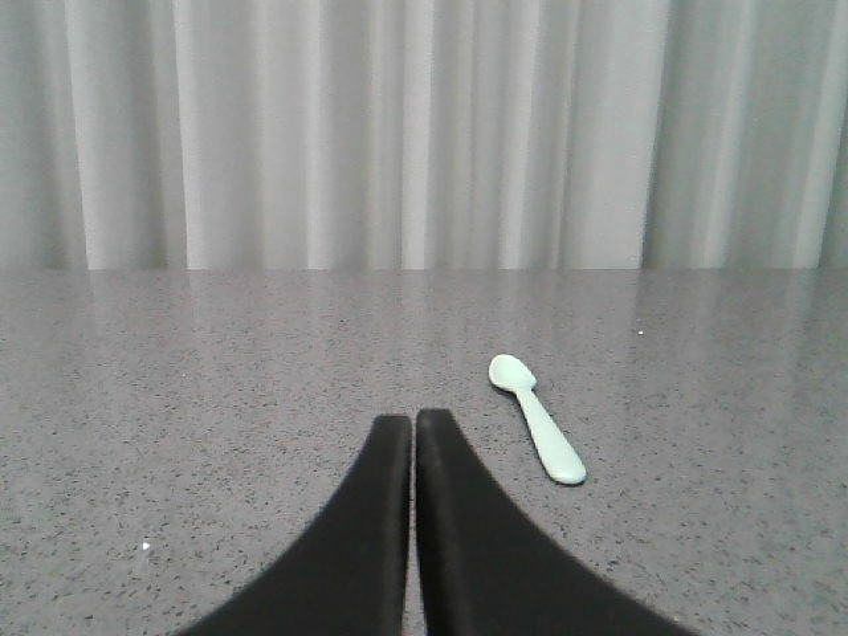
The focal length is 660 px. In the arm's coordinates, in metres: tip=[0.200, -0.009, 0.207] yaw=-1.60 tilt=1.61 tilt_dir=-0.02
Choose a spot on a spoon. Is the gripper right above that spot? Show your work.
Spoon: pixel (510, 376)
Going straight down, the gripper lands: below the picture
Gap right in the picture ≈ 0.083 m
Gap up in the picture ≈ 0.325 m
Picture right, in the arm's axes = (cos(yaw), sin(yaw)) = (cos(-1.60), sin(-1.60)) = (-0.029, -1.000)
Picture up, in the arm's axes = (-sin(yaw), cos(yaw)) = (1.000, -0.029)
Move = gap right × picture right + gap up × picture up = 0.083 × (-0.029, -1.000) + 0.325 × (1.000, -0.029) = (0.323, -0.092) m
New position = tip + move = (0.200, -0.009) + (0.323, -0.092) = (0.523, -0.101) m
Distance to move = √(0.323² + (-0.092)²) = 0.336 m
Lined up (within 0.02 m)? 0.336 ≥ 0.02, so no
